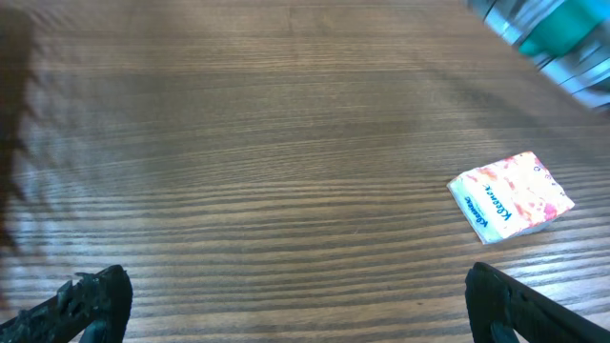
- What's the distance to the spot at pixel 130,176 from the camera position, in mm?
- 230 mm
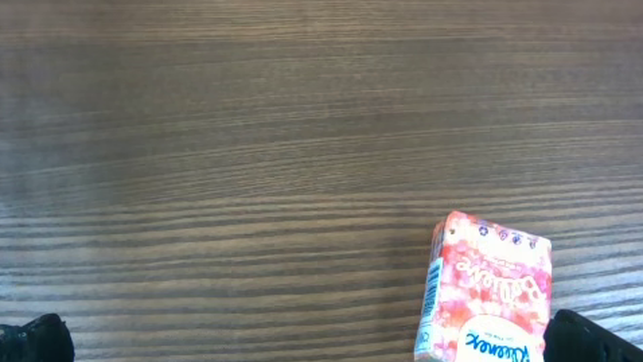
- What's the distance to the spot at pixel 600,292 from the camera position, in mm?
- 239 mm
